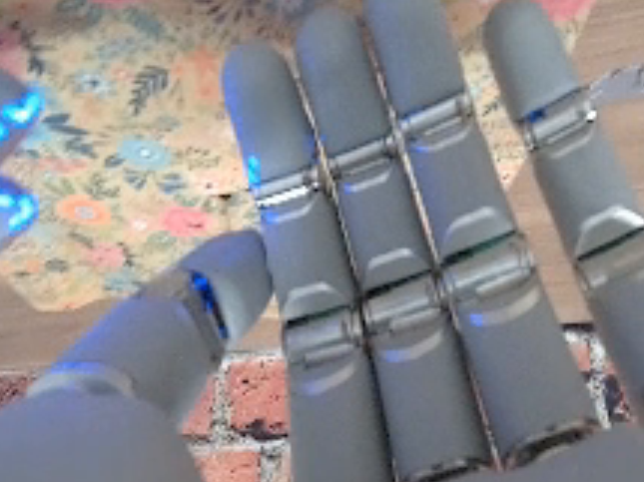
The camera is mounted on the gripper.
**Question:** From the camera's point of view, how much farther is the spot at pixel (238, 13) than the spot at pixel (465, 226) in m? Just the number.
**Answer:** 0.080

**Question:** What's the distance between the spot at pixel (121, 130) and the spot at pixel (381, 264) in m? Just the number.
**Answer:** 0.140

**Question:** Quick one: how much further out is the spot at pixel (121, 130) than the spot at pixel (612, 190) in m? Just the number.
**Answer:** 0.118

**Question:** Find the depth of the spot at pixel (381, 264). [m] Just the number.
**Answer:** 0.114

**Question:** camera to the spot at pixel (307, 252) distance pls
[m] Just the number.
**Answer:** 0.118

**Question:** How distant is the spot at pixel (465, 226) from the spot at pixel (238, 13) in m? Just the number.
**Answer:** 0.107

